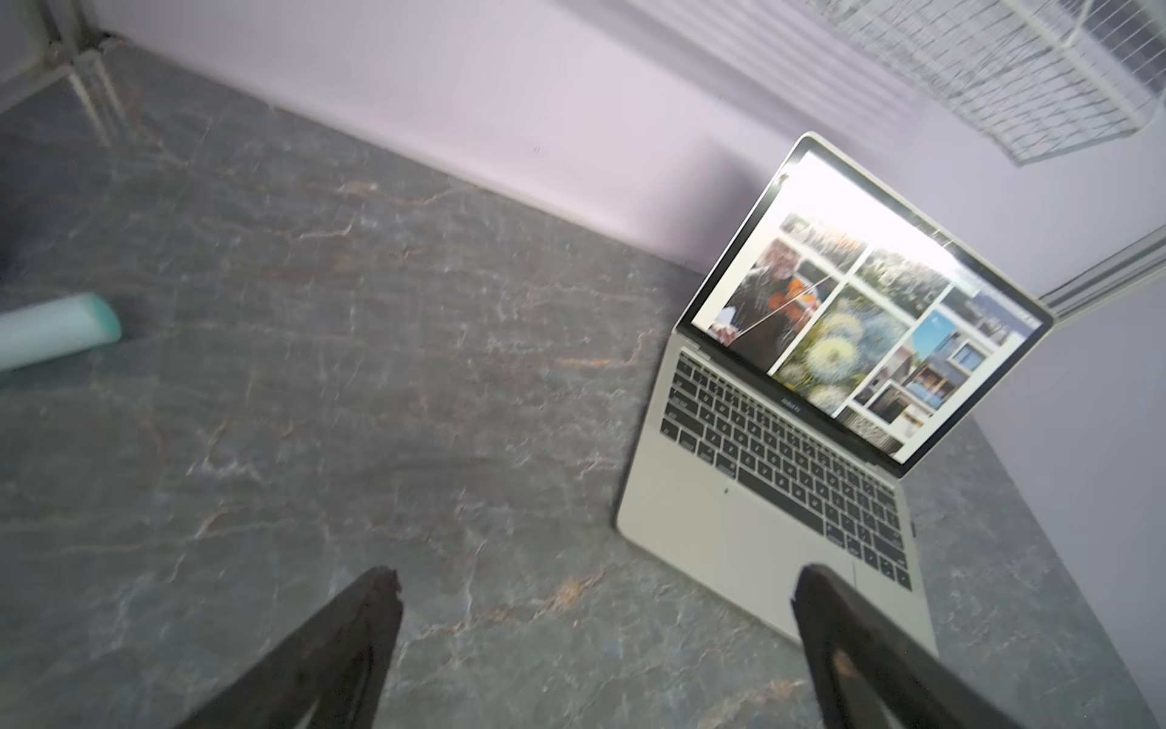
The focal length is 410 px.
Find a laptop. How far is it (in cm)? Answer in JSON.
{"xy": [848, 332], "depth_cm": 41.3}
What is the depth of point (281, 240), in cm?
30.9
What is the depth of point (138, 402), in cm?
22.1
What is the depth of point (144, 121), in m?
0.315
